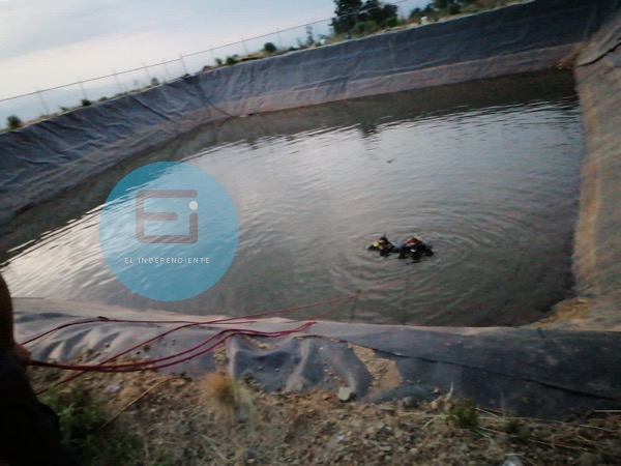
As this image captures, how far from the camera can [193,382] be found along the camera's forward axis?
140 inches

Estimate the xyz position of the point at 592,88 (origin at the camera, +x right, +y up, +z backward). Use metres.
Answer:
(7.85, 4.02, -11.52)

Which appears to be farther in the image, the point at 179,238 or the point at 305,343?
the point at 179,238

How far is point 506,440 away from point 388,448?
0.74m

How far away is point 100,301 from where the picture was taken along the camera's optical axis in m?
7.36

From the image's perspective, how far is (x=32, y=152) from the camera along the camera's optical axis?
53.9 feet

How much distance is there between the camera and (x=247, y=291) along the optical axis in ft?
22.1

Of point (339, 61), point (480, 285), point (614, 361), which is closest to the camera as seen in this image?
point (614, 361)

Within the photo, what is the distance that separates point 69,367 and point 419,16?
2850 centimetres

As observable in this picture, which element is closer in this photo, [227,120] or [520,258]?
[520,258]

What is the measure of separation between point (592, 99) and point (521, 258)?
24.5 feet

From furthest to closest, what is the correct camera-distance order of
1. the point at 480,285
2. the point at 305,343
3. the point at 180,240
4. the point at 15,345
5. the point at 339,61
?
the point at 339,61 → the point at 180,240 → the point at 480,285 → the point at 305,343 → the point at 15,345

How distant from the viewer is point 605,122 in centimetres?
869

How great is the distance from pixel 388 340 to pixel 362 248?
3.41 m

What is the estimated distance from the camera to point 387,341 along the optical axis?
3629 mm

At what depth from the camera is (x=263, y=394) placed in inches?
131

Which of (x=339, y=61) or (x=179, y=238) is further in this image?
(x=339, y=61)

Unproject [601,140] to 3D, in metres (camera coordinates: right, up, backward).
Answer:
(5.66, 1.80, -8.05)

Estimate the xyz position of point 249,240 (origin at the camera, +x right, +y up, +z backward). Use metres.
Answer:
(-1.20, -0.15, -8.19)

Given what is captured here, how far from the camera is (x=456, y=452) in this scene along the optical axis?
258 cm

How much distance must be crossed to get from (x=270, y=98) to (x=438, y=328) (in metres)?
20.7

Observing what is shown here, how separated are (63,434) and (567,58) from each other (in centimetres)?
1917

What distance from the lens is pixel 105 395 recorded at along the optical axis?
351cm
